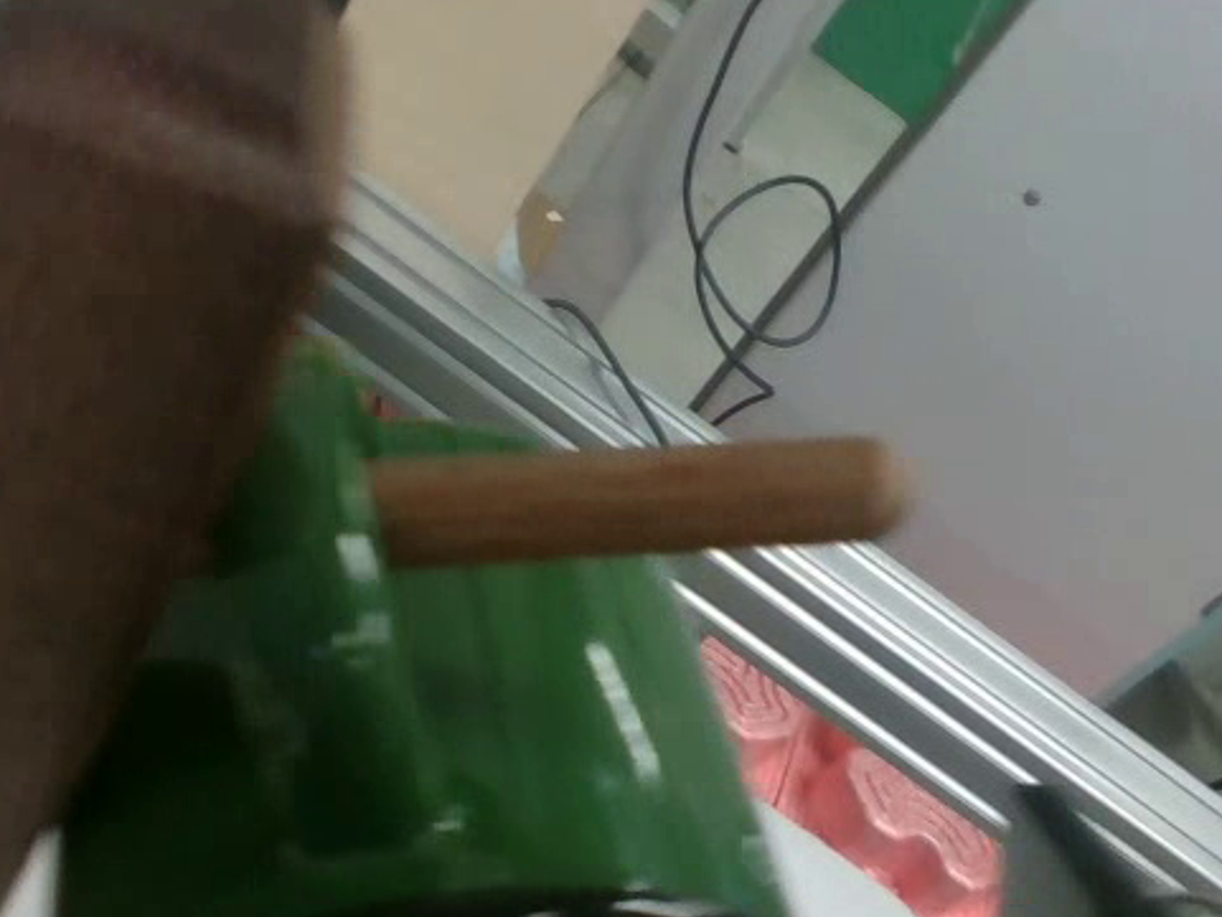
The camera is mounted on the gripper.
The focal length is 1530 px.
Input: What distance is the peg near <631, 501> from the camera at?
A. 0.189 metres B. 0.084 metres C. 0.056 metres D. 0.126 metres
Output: D. 0.126 metres
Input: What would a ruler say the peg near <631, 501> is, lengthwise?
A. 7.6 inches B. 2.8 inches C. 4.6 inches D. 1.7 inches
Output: D. 1.7 inches
